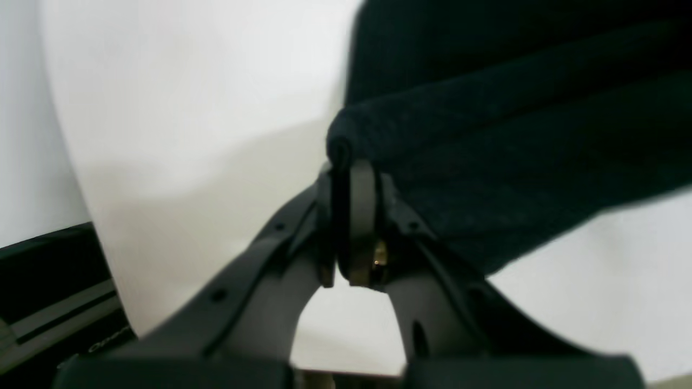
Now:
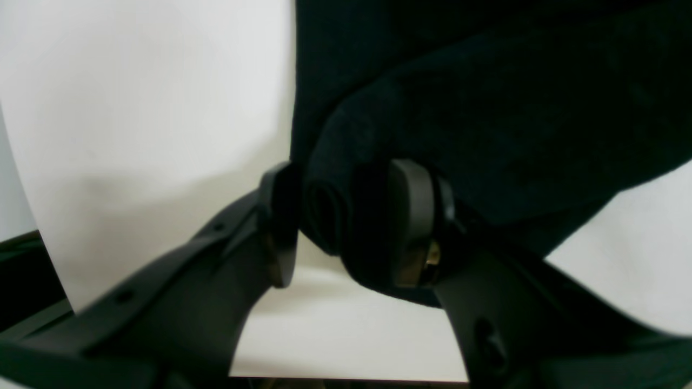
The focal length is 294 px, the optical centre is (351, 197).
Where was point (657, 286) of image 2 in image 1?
[654, 318]
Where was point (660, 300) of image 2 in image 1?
[656, 331]
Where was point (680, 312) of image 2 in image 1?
[673, 343]
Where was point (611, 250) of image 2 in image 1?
[614, 285]
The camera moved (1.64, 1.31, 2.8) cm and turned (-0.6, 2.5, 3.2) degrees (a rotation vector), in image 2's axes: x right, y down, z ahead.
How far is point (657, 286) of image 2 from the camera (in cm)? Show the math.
In image 1: (654, 318)
Lens distortion: too large to triangulate
Estimated depth ≈ 13.2 cm
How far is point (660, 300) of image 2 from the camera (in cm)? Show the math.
In image 1: (656, 331)
Lens distortion: too large to triangulate
Estimated depth ≈ 13.2 cm
